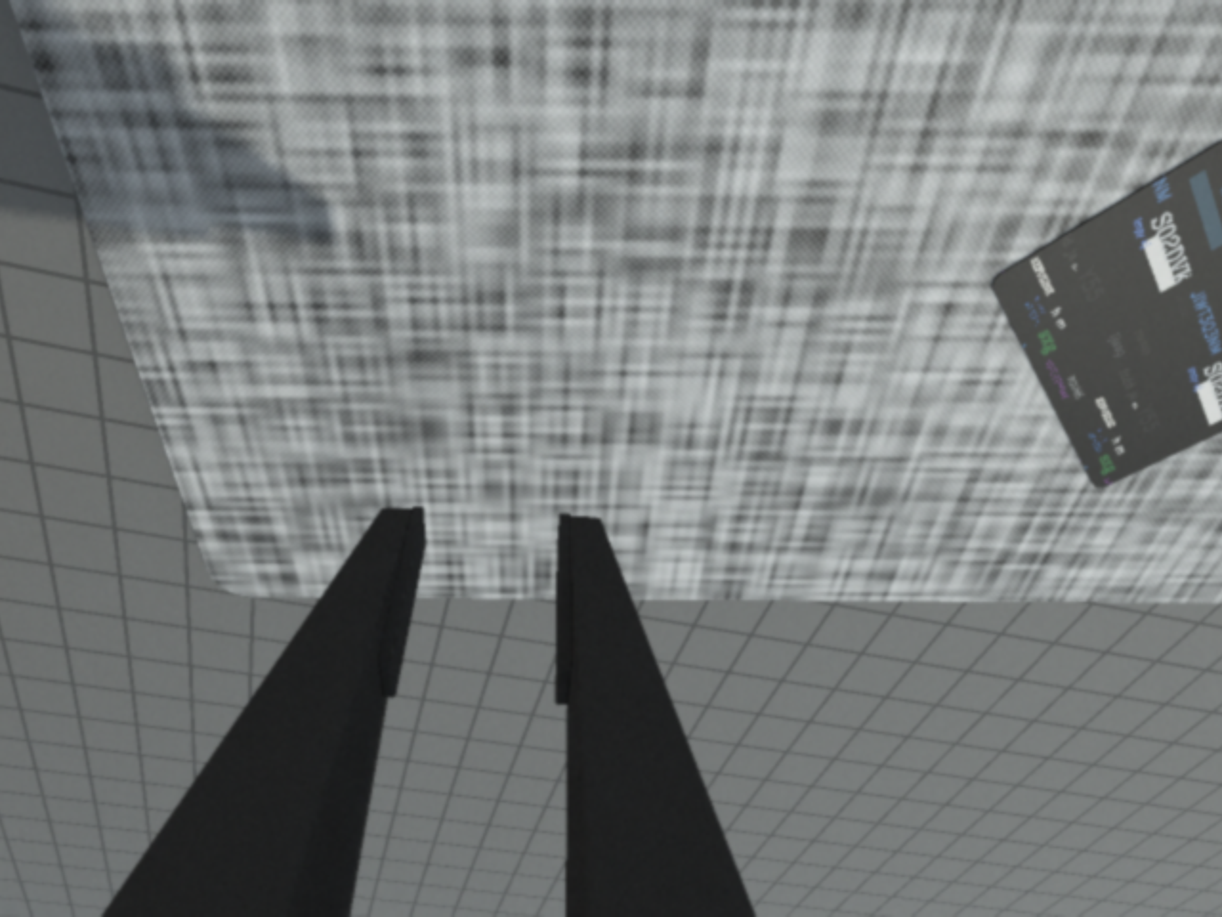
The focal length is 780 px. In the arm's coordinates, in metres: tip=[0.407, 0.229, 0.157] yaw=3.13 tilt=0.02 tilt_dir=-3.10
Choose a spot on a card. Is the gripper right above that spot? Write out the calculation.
Card: at (1156, 318)
Spot straight below the gripper: (507, 309)
Error right in the picture ~ 0.163 m
Error up in the picture ~ 0.004 m
Picture right, in the arm's axes = (cos(yaw), sin(yaw)) = (cos(3.13), sin(3.13)) = (-1.000, 0.012)
Picture up, in the arm's axes = (-sin(yaw), cos(yaw)) = (-0.012, -1.000)
Move = error right * picture right + error up * picture up = 0.163 * (-1.000, 0.012) + 0.004 * (-0.012, -1.000) = (-0.163, -0.002) m
New position = tip + move = (0.407, 0.229) + (-0.163, -0.002) = (0.244, 0.227) m
Length of the move = sqrt((-0.163)**2 + (-0.002)**2) = 0.163 m
Lined up (within 0.02 m)? 0.163 >= 0.02, so no
